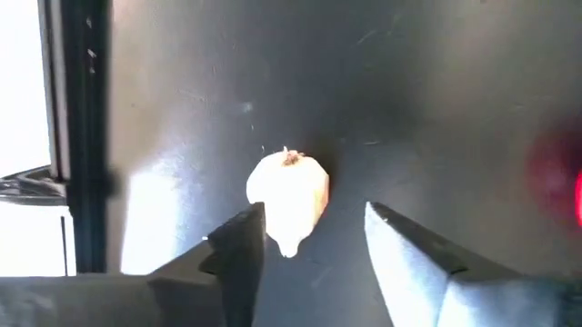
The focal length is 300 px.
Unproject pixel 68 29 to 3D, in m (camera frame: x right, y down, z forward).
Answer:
(-0.141, -0.086, 0.183)

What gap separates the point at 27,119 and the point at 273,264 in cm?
22.6

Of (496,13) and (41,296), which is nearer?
(41,296)

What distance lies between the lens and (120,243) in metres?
0.248

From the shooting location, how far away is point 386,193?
6.25 inches

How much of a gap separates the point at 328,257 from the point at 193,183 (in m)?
0.103

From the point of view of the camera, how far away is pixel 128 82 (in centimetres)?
19.8

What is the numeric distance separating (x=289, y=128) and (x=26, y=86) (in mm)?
212

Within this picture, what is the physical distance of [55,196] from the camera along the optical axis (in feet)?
0.722

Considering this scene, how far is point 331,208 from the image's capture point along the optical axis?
0.172m

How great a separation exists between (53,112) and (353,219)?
21.6 centimetres

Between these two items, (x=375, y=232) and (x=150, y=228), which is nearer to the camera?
(x=375, y=232)

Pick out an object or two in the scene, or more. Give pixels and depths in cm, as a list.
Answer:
- white garlic bulb (288, 197): 14.1 cm

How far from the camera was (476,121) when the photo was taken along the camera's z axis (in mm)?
135

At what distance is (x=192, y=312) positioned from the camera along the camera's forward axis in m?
0.047

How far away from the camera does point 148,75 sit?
0.191m

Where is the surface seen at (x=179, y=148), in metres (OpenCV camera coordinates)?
(-0.077, -0.012, 0.199)

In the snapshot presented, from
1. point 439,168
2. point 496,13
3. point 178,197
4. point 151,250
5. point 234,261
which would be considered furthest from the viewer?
point 151,250
